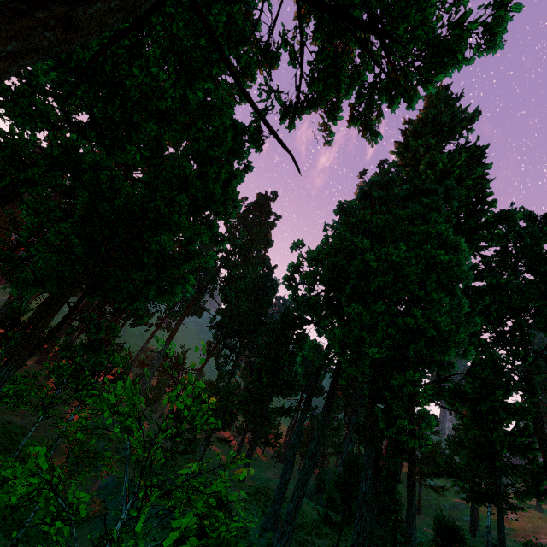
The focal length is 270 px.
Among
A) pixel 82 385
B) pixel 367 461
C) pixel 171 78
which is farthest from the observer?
pixel 82 385

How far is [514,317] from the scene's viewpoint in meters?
24.4

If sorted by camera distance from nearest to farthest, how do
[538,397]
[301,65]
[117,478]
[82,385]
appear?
1. [301,65]
2. [538,397]
3. [117,478]
4. [82,385]

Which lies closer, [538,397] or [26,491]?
[26,491]

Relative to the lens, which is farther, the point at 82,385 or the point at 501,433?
the point at 501,433

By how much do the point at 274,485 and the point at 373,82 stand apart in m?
41.7

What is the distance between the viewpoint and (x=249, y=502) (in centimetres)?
2308

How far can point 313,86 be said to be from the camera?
395 inches

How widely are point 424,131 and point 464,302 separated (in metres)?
36.4

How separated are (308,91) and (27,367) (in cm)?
5014

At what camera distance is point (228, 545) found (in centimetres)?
437

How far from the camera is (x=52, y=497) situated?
16.9 ft

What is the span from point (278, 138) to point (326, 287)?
16.8m

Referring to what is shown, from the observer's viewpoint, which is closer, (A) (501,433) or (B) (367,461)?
(B) (367,461)

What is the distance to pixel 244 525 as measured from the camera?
19156 mm

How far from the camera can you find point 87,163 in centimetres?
1276

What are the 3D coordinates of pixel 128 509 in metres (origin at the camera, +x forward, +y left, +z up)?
(5.62, 2.98, -4.86)

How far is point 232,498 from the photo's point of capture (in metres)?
5.11

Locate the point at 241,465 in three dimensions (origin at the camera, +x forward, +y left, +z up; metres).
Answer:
(40.28, 4.72, -28.26)

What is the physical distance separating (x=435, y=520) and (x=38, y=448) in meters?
14.8

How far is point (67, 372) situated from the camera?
21.4 meters

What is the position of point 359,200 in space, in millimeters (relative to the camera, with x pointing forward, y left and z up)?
(27891, -8759, 7452)

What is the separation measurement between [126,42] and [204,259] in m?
8.29
